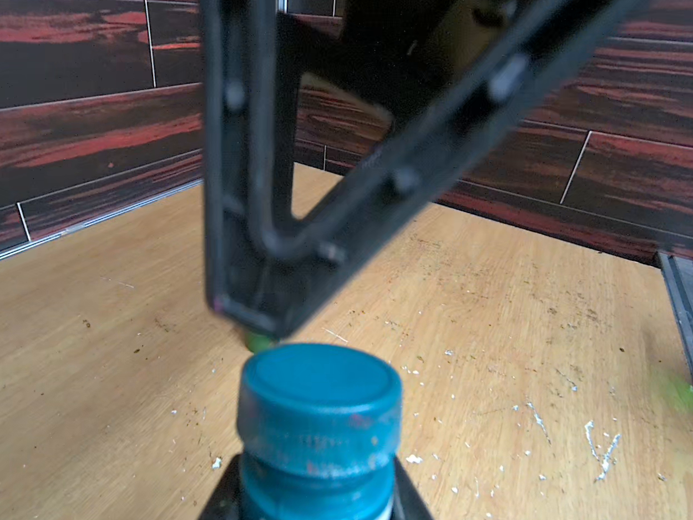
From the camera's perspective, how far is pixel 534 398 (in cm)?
35.2

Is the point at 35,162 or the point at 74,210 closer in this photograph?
the point at 35,162

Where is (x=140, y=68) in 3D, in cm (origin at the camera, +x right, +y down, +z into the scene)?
(-30.7, -26.6, 52.0)

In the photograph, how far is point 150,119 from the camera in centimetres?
56.4

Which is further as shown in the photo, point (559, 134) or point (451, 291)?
point (559, 134)

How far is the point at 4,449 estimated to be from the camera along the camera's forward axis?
240 mm

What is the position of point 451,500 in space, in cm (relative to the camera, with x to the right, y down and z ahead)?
(7.1, 15.5, 26.7)

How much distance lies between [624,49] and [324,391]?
0.681 m

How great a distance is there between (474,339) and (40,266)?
50.0cm

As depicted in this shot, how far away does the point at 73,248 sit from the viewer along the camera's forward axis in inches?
17.41

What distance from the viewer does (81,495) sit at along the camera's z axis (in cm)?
22.6

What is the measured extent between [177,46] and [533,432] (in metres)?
0.659

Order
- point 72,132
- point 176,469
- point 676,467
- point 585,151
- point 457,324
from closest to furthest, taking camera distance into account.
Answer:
1. point 176,469
2. point 676,467
3. point 457,324
4. point 72,132
5. point 585,151

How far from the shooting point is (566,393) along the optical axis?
36.3 cm

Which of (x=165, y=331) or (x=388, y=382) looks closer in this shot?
(x=388, y=382)

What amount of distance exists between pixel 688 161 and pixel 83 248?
0.829 m

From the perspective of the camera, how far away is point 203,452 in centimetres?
26.2

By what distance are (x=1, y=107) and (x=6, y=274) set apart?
0.595 feet

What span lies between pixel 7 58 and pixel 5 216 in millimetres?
176

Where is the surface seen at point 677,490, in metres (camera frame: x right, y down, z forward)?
(0.240, 0.158, 0.301)

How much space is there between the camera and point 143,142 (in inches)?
22.38

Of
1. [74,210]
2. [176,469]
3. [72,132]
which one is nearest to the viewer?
[176,469]

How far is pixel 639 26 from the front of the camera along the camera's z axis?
21.10 inches
